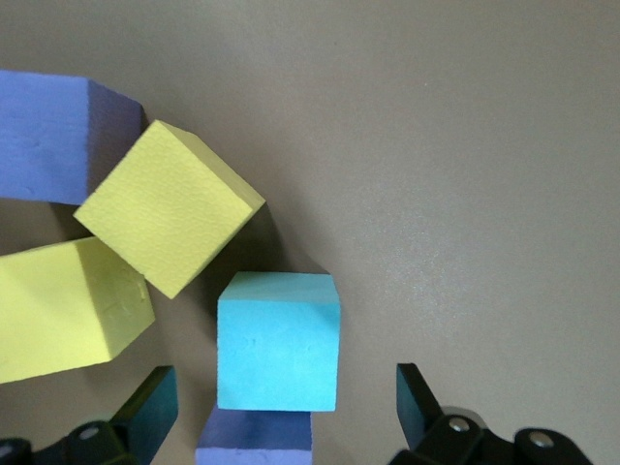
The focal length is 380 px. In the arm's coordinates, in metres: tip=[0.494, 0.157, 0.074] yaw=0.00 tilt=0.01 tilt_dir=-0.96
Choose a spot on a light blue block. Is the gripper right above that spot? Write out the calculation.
Light blue block: at (278, 319)
Where the gripper would land: (289, 348)
Offset right in the picture ≈ -0.006 m
Offset up in the picture ≈ 0.016 m
Picture right, in the arm's axes = (cos(yaw), sin(yaw)) = (cos(0.00), sin(0.00)) = (1.000, 0.000)
Picture up, in the arm's axes = (-sin(yaw), cos(yaw)) = (0.000, 1.000)
Move = offset right · picture right + offset up · picture up = -0.006 · (1.000, 0.000) + 0.016 · (0.000, 1.000) = (-0.006, 0.016) m
Goal = tip + move = (0.494, 0.157) + (-0.006, 0.016) = (0.488, 0.173) m
Distance to move = √((-0.006)² + 0.016²) = 0.017 m
Lined up (within 0.02 m)? 0.017 < 0.02, so yes
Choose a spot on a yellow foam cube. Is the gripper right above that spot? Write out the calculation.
Yellow foam cube: at (76, 304)
Where the gripper would land: (289, 348)
Offset right in the picture ≈ -0.105 m
Offset up in the picture ≈ 0.024 m
Picture right, in the arm's axes = (cos(yaw), sin(yaw)) = (cos(0.00), sin(0.00)) = (1.000, 0.000)
Picture up, in the arm's axes = (-sin(yaw), cos(yaw)) = (0.000, 1.000)
Move = offset right · picture right + offset up · picture up = -0.105 · (1.000, 0.000) + 0.024 · (0.000, 1.000) = (-0.105, 0.024) m
Goal = tip + move = (0.494, 0.157) + (-0.105, 0.024) = (0.389, 0.181) m
Distance to move = √((-0.105)² + 0.024²) = 0.108 m
Lined up (within 0.02 m)? 0.108 ≥ 0.02, so no
